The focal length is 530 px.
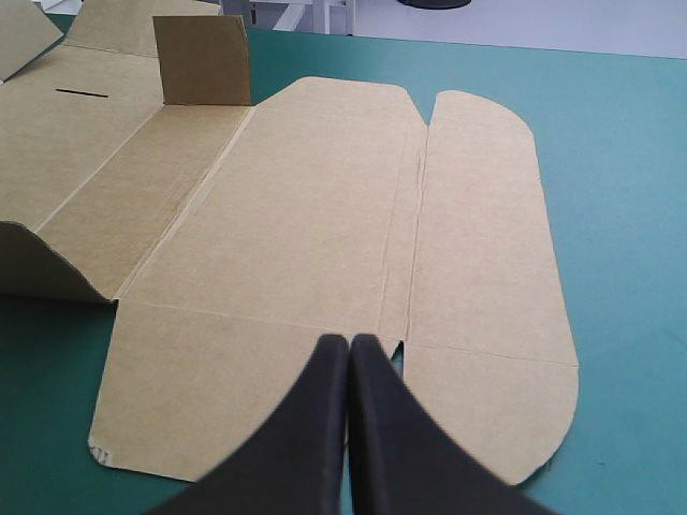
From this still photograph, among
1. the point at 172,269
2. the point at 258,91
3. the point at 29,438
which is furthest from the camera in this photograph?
the point at 258,91

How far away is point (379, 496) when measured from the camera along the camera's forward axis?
6.3 cm

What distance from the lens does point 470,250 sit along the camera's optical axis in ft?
1.272

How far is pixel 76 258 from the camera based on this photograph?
0.372 metres

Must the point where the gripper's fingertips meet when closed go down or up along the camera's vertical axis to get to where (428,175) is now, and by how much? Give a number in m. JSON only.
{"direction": "up", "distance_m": 0.082}

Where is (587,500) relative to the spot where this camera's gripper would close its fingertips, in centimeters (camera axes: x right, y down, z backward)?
(11.3, 9.3, -12.8)

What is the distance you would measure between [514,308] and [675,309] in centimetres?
10.3

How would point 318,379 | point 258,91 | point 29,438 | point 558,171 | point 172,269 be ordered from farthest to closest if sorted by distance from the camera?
point 258,91
point 558,171
point 172,269
point 29,438
point 318,379

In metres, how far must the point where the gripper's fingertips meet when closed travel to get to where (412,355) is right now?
0.195

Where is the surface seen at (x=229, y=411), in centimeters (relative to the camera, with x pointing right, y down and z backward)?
(-5.9, 9.4, -27.9)

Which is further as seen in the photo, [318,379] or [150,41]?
[150,41]

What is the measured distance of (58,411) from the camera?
0.284 metres

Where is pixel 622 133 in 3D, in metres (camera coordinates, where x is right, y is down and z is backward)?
(0.272, -0.096, -0.521)

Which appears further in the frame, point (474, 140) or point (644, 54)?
point (644, 54)

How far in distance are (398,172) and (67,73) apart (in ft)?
1.347

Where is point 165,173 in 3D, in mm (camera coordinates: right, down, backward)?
(-151, -51, -455)

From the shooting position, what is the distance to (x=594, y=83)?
611mm

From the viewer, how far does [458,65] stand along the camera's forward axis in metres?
0.652

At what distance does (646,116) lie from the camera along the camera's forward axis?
0.548 metres

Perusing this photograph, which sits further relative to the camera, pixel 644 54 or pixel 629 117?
pixel 644 54

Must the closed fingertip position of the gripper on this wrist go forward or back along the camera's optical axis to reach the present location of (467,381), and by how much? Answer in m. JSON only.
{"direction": "forward", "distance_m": 0.174}

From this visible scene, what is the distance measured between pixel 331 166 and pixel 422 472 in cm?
41.0

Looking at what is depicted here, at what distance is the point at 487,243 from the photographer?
394 mm

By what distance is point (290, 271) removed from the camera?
361mm

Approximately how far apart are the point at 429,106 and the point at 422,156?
0.106 meters

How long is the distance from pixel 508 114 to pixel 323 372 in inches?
20.04

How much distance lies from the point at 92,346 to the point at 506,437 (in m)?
0.239
